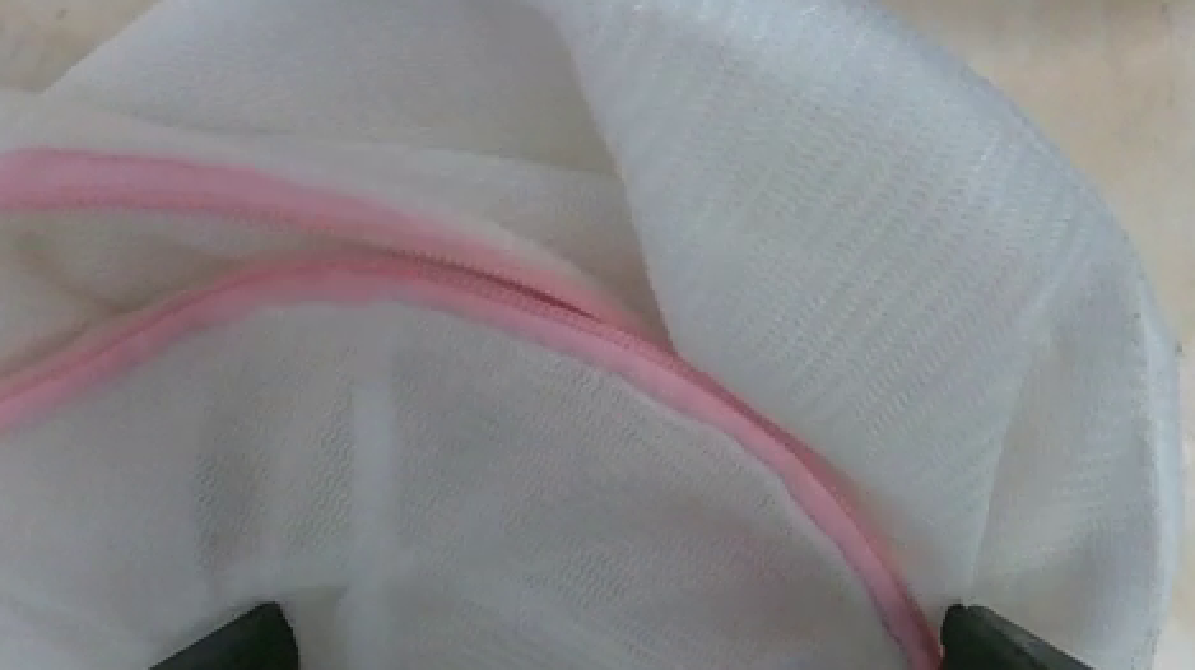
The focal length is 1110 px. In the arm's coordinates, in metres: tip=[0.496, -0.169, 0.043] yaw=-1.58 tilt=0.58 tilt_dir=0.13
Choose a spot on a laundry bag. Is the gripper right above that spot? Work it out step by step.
Laundry bag: pixel (523, 309)
Going straight down, the gripper lands at: (620, 631)
Offset right in the picture ≈ -0.011 m
Offset up in the picture ≈ 0.044 m
Picture right, in the arm's axes = (cos(yaw), sin(yaw)) = (cos(-1.58), sin(-1.58)) = (-0.009, -1.000)
Picture up, in the arm's axes = (-sin(yaw), cos(yaw)) = (1.000, -0.009)
Move = offset right × picture right + offset up × picture up = -0.011 × (-0.009, -1.000) + 0.044 × (1.000, -0.009) = (0.044, 0.011) m
Target = tip + move = (0.496, -0.169) + (0.044, 0.011) = (0.540, -0.158) m
Distance to move = √(0.044² + 0.011²) = 0.045 m
Lined up (within 0.02 m)? 0.045 ≥ 0.02, so no
